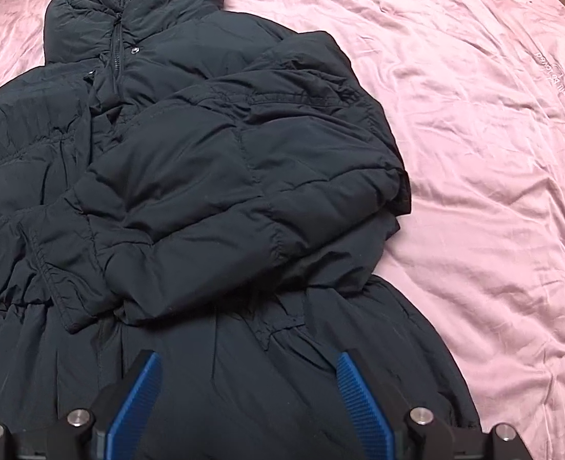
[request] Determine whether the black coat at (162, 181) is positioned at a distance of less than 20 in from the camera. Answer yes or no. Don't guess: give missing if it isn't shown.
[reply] yes
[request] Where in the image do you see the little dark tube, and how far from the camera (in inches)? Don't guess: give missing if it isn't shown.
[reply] missing
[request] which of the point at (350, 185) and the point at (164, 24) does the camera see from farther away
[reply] point at (164, 24)
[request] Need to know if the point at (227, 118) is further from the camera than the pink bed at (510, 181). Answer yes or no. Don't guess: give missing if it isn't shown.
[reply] no
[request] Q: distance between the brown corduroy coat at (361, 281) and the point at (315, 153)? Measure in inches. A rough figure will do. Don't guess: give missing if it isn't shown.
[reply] missing
